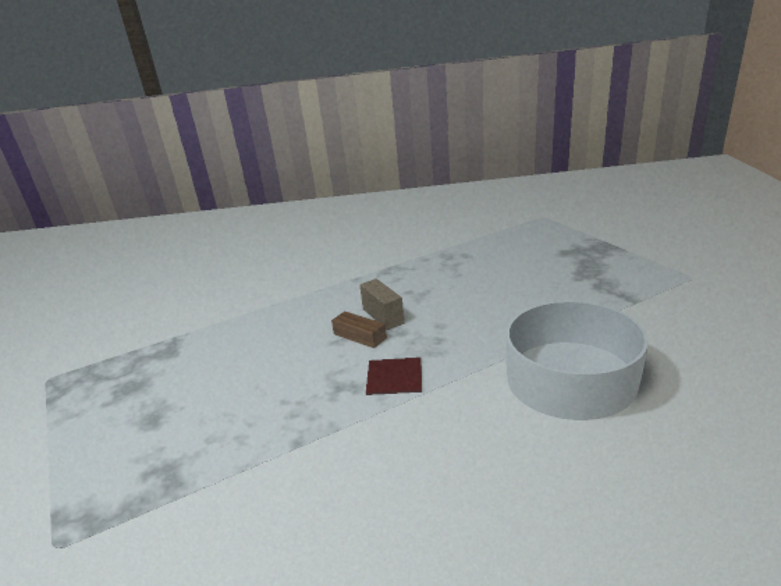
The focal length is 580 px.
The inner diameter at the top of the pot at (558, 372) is 10.1 centimetres.
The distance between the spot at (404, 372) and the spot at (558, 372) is 13.9 centimetres.
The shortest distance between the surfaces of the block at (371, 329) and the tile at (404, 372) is 2.2 centimetres.
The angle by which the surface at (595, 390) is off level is 89 deg.
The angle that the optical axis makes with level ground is 28 deg.
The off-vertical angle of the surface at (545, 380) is 1 deg.
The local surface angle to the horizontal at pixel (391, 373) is 0 deg.
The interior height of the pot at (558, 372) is 4.1 centimetres.
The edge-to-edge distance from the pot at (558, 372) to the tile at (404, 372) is 7.1 centimetres.
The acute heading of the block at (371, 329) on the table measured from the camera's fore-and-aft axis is 50 deg.
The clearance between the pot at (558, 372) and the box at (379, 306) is 12.0 centimetres.
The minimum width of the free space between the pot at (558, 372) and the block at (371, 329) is 12.1 centimetres.
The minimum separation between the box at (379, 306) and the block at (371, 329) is 1.2 centimetres.
